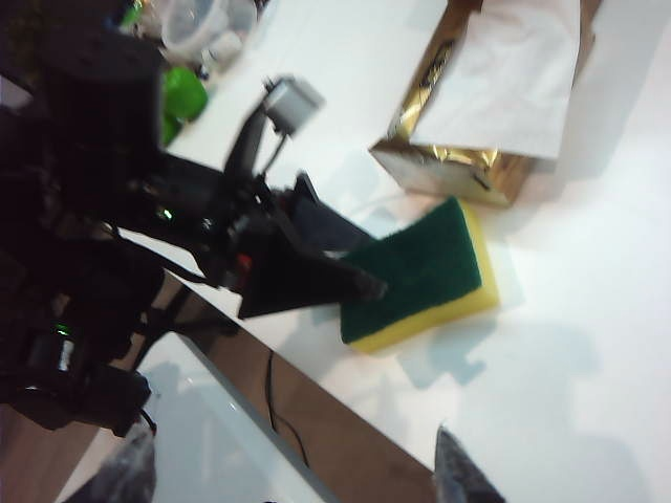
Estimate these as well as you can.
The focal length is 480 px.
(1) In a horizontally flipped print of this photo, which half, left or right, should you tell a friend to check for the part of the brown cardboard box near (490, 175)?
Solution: Left.
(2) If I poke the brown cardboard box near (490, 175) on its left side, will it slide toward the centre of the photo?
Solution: No.
